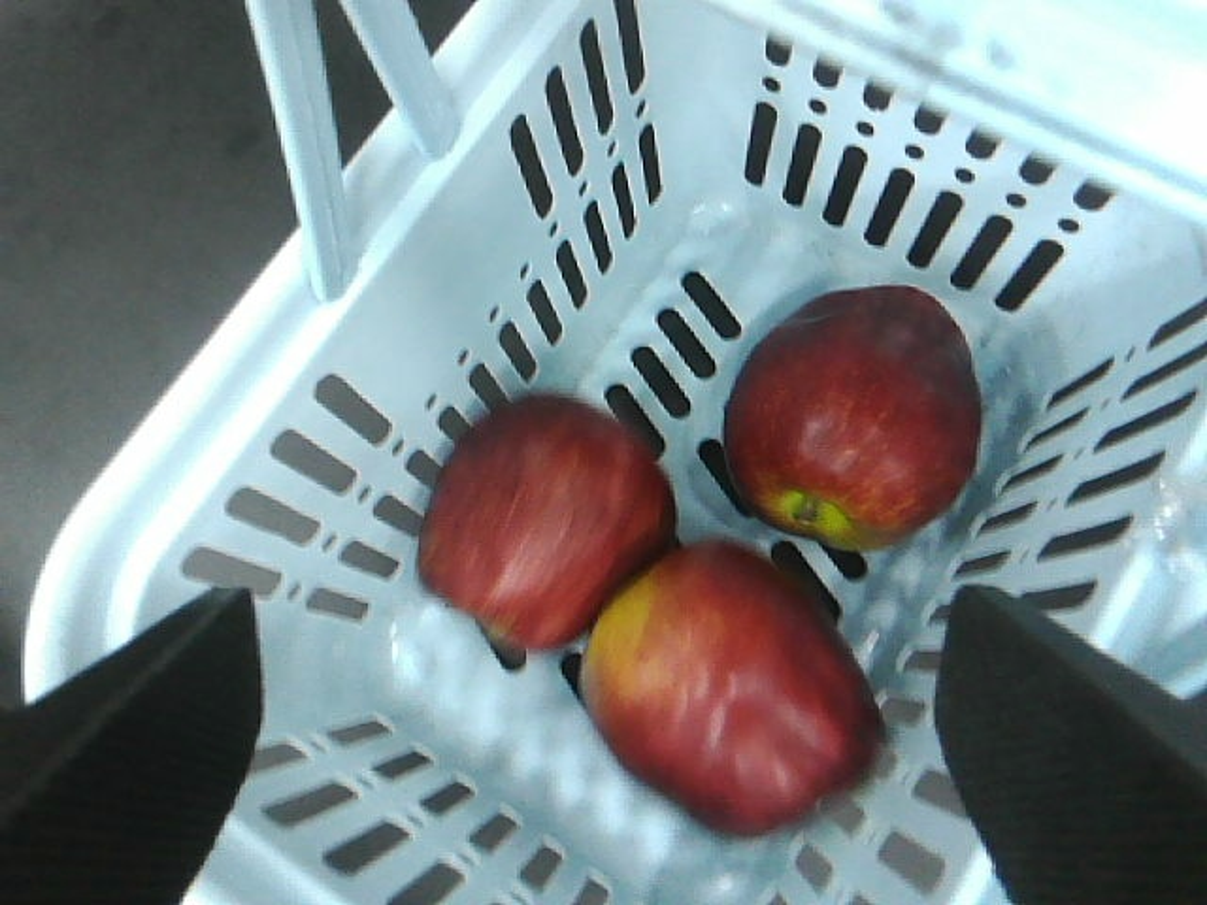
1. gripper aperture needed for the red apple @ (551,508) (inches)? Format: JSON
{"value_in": 3.0}
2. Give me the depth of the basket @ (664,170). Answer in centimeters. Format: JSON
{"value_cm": 31.2}
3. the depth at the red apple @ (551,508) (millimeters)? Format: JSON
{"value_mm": 270}
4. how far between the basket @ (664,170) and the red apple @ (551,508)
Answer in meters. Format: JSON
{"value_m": 0.121}
